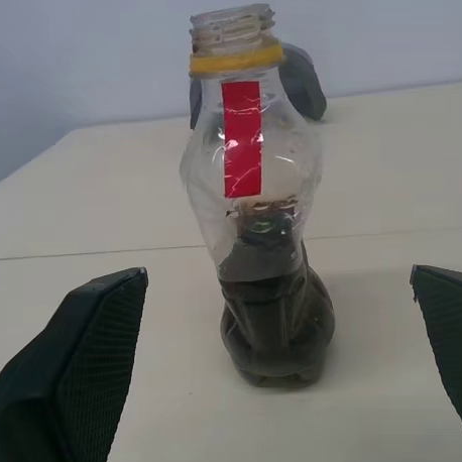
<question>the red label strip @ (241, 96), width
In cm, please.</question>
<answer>That'd be about 1.1 centimetres.</answer>
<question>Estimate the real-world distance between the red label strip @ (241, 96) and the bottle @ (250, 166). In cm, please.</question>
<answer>It's about 2.2 centimetres.</answer>
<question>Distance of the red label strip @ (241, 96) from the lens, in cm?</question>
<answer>Around 12.1 centimetres.</answer>
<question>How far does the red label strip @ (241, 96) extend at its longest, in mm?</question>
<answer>35 millimetres, roughly.</answer>
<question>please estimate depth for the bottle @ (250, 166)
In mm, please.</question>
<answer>I'd say 125 millimetres.</answer>
